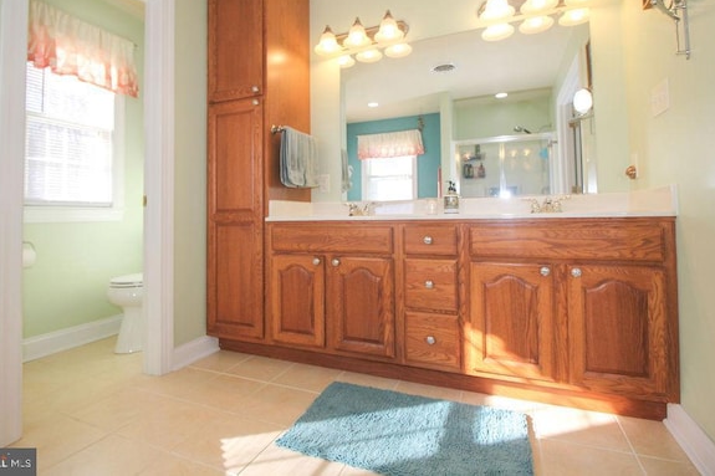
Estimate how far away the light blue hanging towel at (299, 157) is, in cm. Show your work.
Endpoints: (291, 127), (291, 188)
Physical size ≈ 38.8 cm
Size in the image = 188 - 127 = 61 px
Focal length ≈ 350 px
Distance = focal length * physical size / size in the image = 350 * 38.8 / 61 = 222.6 cm
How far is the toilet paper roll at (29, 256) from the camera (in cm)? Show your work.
Endpoints: (28, 241), (29, 267)
Physical size ≈ 14.9 cm
Size in the image = sqrt((29 - 28)^2 + (267 - 241)^2) = 26 px
Distance = focal length * physical size / size in the image = 350 * 14.9 / 26 = 200.6 cm
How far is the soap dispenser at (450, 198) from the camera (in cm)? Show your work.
Endpoints: (451, 180), (451, 213)
Physical size ≈ 19.3 cm
Size in the image = 213 - 180 = 33 px
Distance = focal length * physical size / size in the image = 350 * 19.3 / 33 = 204.7 cm
